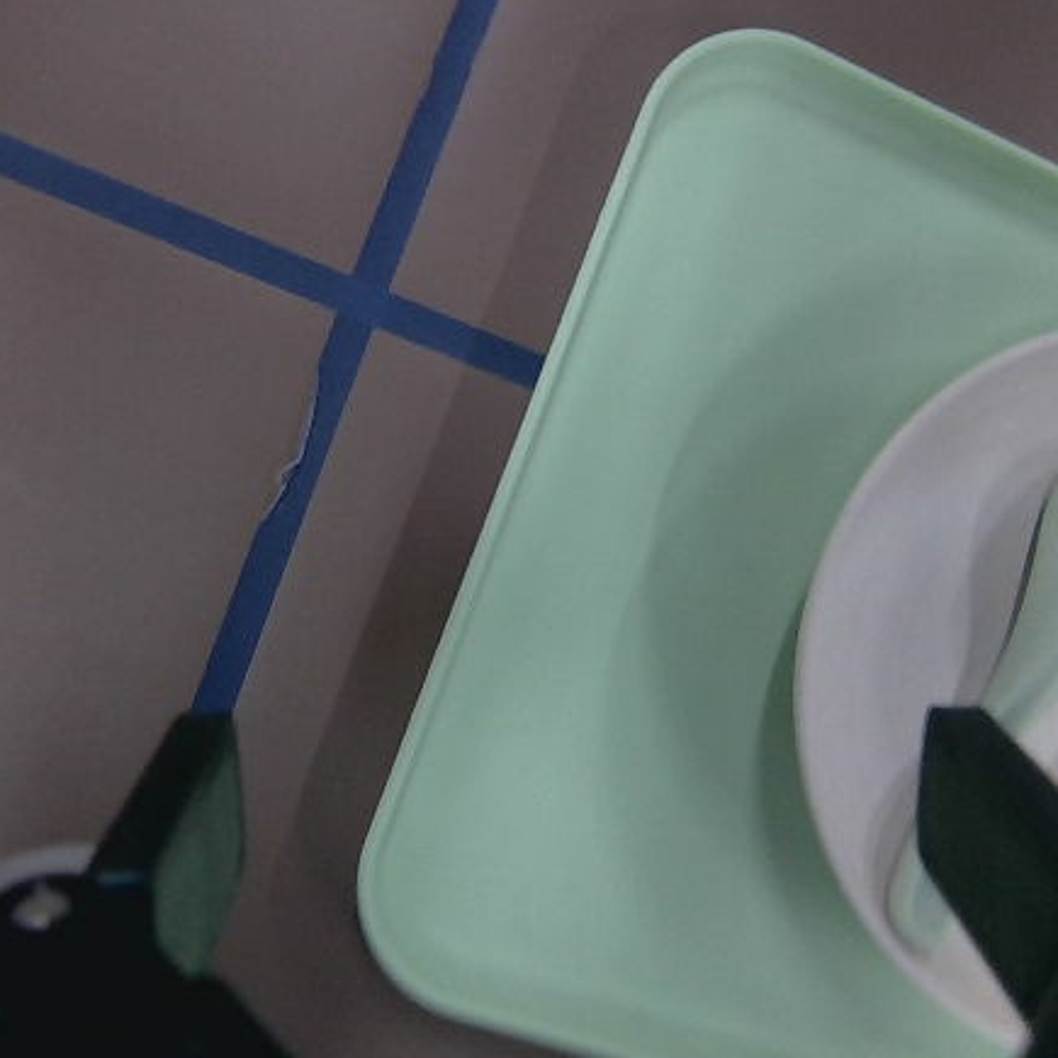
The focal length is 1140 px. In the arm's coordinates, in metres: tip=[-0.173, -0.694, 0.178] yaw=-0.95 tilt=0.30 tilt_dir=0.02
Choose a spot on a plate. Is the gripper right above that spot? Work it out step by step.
Plate: pixel (915, 584)
Where the gripper would land: (465, 645)
Offset right in the image ≈ 0.120 m
Offset up in the image ≈ 0.013 m
Image right, in the arm's axes = (cos(yaw), sin(yaw)) = (cos(-0.95), sin(-0.95)) = (0.582, -0.813)
Image up, in the arm's axes = (-sin(yaw), cos(yaw)) = (0.813, 0.582)
Move = offset right × image right + offset up × image up = 0.120 × (0.582, -0.813) + 0.013 × (0.813, 0.582) = (0.080, -0.090) m
New position = tip + move = (-0.173, -0.694) + (0.080, -0.090) = (-0.093, -0.784) m
Length of the move = √(0.080² + (-0.090)²) = 0.120 m
Lined up (within 0.02 m)? 0.120 ≥ 0.02, so no
